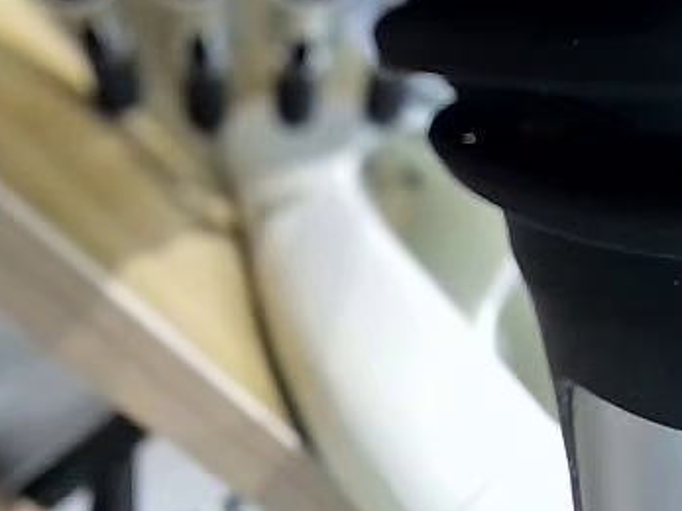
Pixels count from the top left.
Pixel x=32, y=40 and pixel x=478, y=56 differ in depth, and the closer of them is pixel x=478, y=56.
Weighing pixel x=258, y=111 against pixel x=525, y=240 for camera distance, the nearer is pixel x=525, y=240.
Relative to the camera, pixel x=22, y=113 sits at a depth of 119 millimetres.
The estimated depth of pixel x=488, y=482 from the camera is 151 millimetres.
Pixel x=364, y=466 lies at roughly 148 millimetres from the camera.
